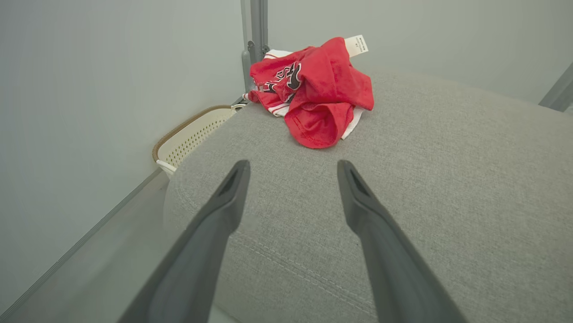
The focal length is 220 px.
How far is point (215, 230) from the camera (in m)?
0.072
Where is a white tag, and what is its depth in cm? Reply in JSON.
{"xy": [357, 47], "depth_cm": 30.5}
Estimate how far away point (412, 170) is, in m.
0.246
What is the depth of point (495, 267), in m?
0.180
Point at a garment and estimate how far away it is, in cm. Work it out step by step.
Position in the image: (311, 90)
Endpoints: (284, 117), (346, 49)
Size in the image = √((346 − 284)² + (117 − 49)²) = 92 px
Physical size ≈ 12.0 cm
Distance = focal length × physical size ÷ size in the image = 220 × 12.0 ÷ 92 = 28.7 cm
